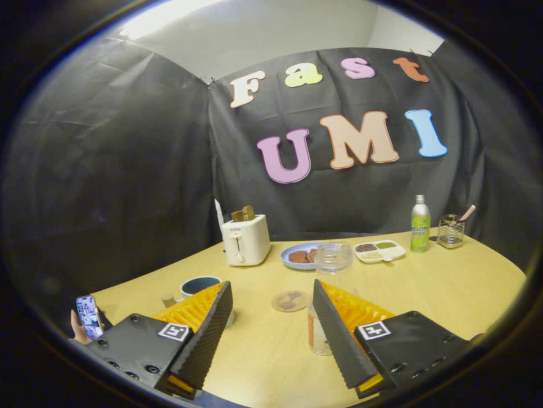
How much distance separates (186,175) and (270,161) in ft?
1.654

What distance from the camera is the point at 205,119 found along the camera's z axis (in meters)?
1.251

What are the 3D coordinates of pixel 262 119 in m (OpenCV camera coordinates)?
(-0.059, -0.613, 1.069)

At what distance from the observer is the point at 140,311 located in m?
0.306

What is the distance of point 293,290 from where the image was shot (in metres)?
0.392

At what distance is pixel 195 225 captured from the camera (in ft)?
3.311

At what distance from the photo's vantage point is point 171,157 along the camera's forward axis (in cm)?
90.9

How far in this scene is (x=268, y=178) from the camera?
1.070 metres

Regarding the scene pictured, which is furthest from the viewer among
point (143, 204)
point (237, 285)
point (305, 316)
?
point (143, 204)

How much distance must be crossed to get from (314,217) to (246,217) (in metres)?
0.421

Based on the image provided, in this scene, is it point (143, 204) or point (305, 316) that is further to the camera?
point (143, 204)

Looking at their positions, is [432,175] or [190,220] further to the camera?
[190,220]

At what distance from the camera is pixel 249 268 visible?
566mm

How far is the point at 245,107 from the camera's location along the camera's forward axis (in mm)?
1135

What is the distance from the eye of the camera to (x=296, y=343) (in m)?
0.209

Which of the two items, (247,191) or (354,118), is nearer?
(354,118)

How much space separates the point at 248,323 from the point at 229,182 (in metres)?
1.046

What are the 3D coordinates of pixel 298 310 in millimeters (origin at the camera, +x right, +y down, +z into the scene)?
(53, 241, 307)

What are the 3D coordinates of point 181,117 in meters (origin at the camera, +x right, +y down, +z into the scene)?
(-0.596, -0.659, 1.001)

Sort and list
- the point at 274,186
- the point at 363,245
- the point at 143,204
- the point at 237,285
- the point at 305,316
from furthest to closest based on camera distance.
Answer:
the point at 274,186, the point at 143,204, the point at 363,245, the point at 237,285, the point at 305,316

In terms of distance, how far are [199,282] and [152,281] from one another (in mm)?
356

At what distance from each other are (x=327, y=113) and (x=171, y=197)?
98.0cm

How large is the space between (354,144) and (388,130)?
0.214 metres
